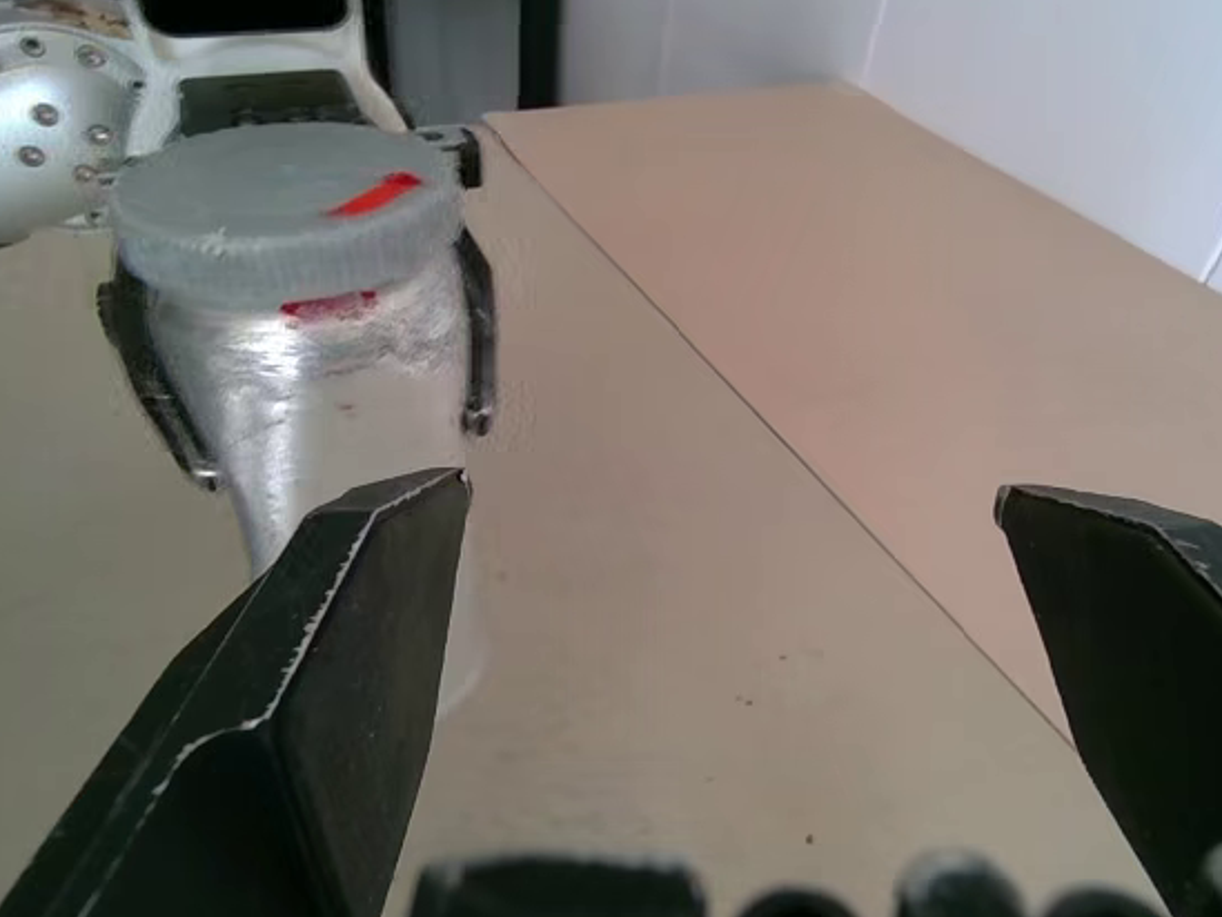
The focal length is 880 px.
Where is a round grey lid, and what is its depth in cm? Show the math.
Pixel: (245, 217)
Edges: (114, 224), (459, 204)
Size in the image = sqrt((459 - 114)**2 + (224 - 204)**2) = 346 px
Physical size ~ 4.8 cm
Distance = focal length * physical size / size in the image = 880 * 4.8 / 346 = 12.2 cm
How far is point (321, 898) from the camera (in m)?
0.064
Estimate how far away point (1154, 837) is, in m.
0.074
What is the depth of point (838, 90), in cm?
91.2
